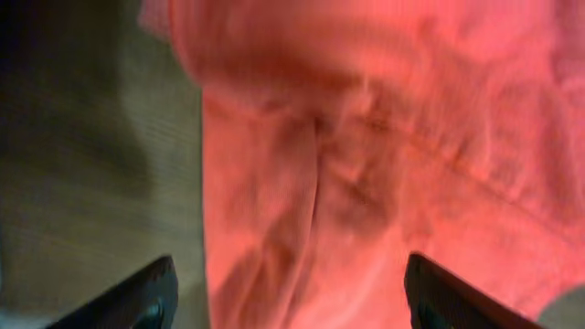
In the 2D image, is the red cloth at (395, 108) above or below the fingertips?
above
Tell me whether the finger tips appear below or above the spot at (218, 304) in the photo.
above
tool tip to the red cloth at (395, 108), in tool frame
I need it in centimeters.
right 4.4 cm, up 3.9 cm, forward 5.2 cm
